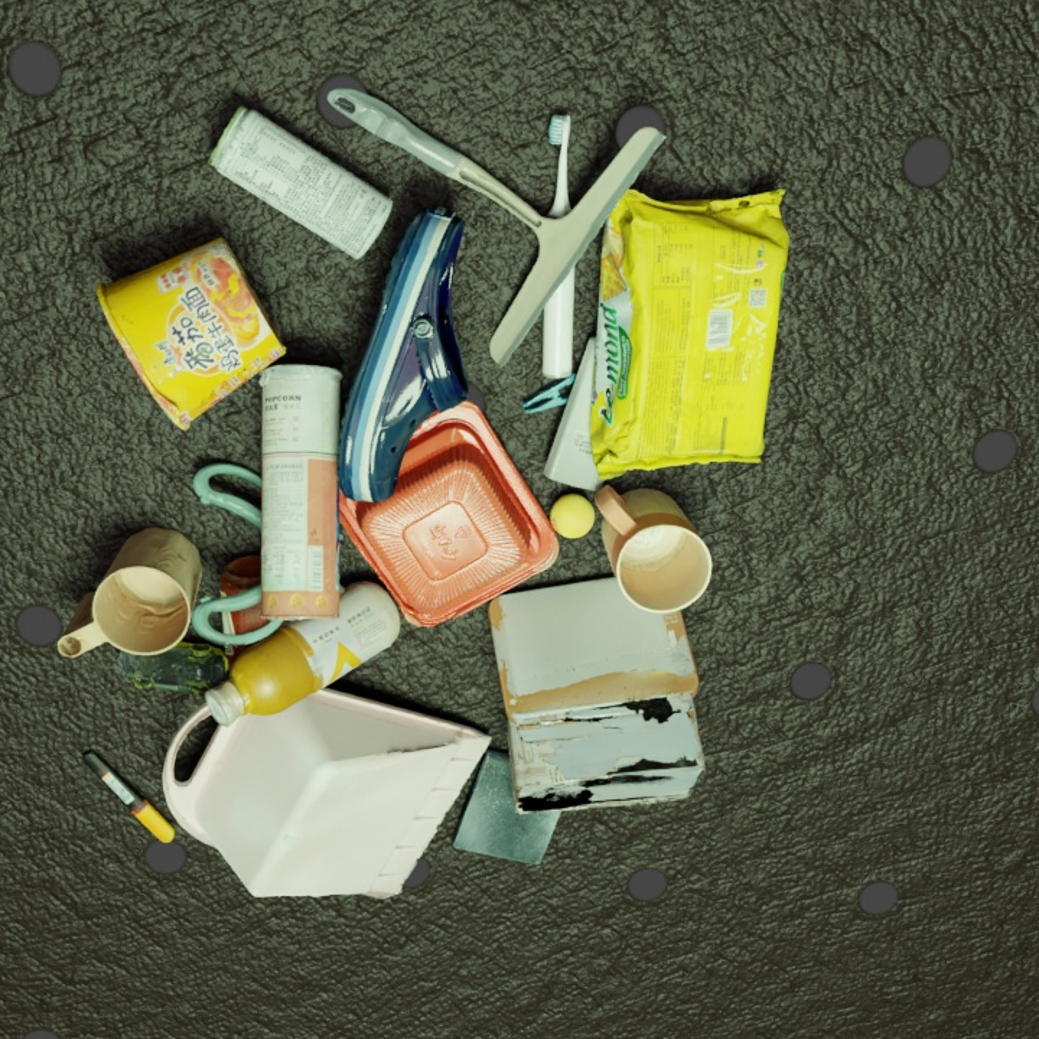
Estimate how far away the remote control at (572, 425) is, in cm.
117.9
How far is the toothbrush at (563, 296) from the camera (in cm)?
113.2
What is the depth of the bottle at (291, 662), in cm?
119.0
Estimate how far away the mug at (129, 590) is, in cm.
118.8
